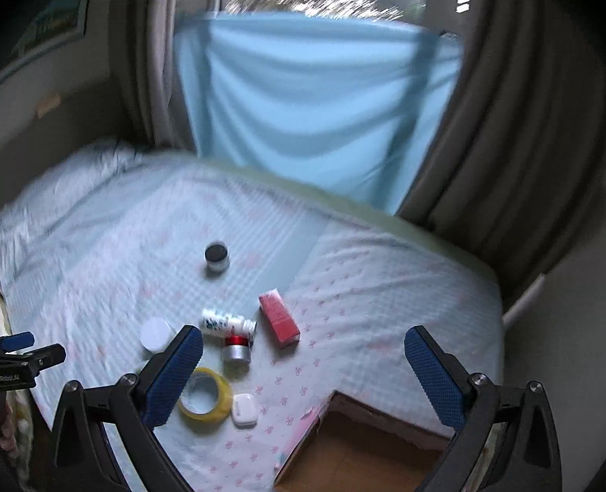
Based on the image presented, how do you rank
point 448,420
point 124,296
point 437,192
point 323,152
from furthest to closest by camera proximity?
point 323,152, point 437,192, point 124,296, point 448,420

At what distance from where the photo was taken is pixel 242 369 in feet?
1.154

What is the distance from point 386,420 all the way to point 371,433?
2.47 inches

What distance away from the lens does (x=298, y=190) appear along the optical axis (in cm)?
69.4

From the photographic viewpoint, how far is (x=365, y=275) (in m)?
0.508

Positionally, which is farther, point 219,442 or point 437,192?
point 437,192

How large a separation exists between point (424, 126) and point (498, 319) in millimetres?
609

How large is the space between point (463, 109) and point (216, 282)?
0.685 meters

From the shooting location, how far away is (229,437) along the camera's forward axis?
0.875 feet

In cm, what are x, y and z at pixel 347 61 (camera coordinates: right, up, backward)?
(13.7, 58.0, -57.2)

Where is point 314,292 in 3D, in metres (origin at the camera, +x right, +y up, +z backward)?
(0.024, -0.093, -0.469)

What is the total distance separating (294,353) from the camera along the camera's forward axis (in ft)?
1.250

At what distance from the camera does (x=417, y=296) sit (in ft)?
1.568

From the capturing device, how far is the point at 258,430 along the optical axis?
0.925 feet

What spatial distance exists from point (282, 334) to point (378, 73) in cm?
74.9

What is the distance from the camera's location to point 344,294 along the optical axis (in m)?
0.470

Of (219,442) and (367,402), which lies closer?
(219,442)

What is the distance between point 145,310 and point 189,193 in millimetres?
388

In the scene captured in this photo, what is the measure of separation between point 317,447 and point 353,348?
18.9cm

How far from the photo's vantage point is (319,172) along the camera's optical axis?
91.0cm

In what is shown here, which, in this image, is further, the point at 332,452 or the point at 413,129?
the point at 413,129

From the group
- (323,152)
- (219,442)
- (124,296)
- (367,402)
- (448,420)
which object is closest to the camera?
(448,420)

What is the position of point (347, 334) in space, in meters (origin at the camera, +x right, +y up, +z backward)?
(0.082, -0.161, -0.412)
